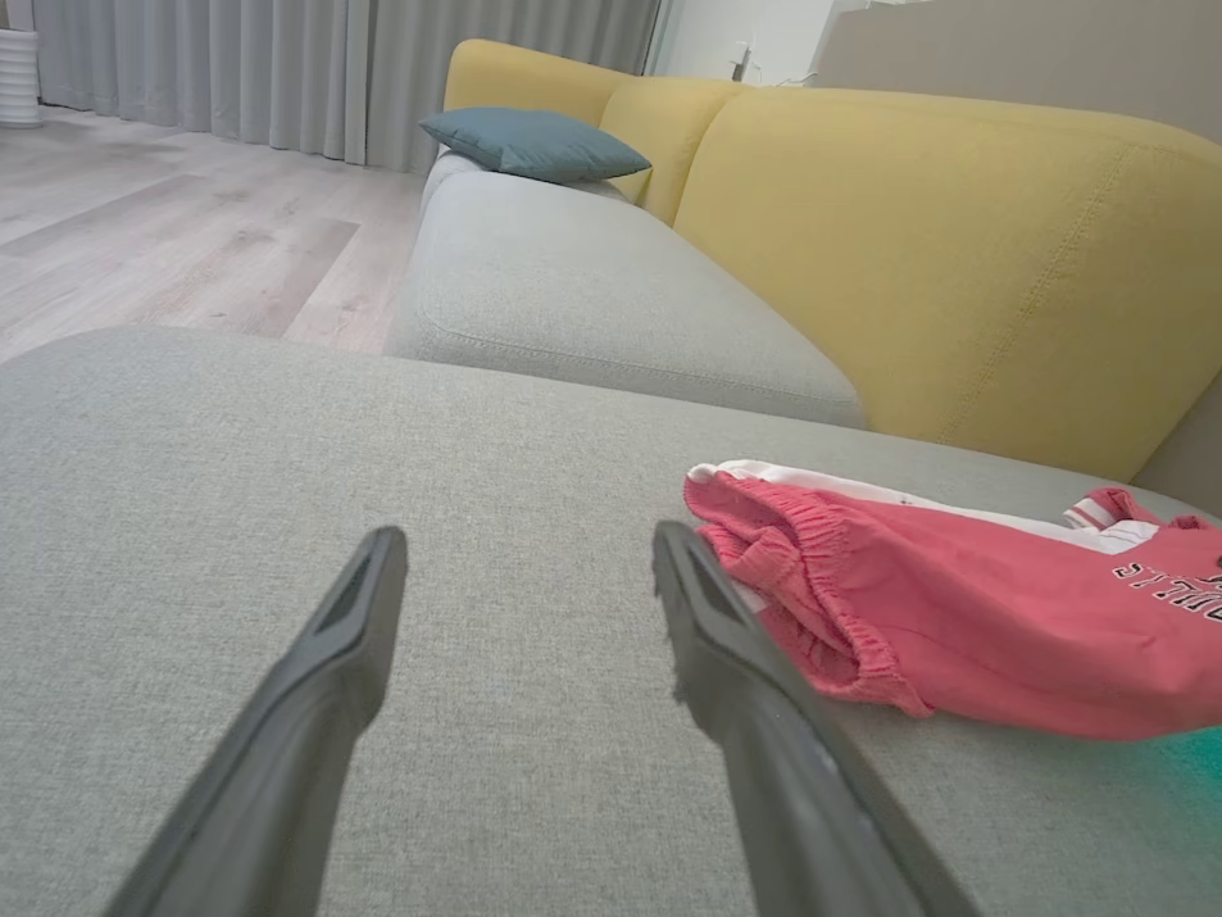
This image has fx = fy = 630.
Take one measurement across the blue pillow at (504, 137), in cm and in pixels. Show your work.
Real size ≈ 65.7 cm
Opposite edges: (422, 122), (650, 166)
Size in pixels = √((650 − 422)² + (166 − 122)²) = 232 px
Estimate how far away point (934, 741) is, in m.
0.242
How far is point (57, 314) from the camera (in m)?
1.202
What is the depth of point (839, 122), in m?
0.979
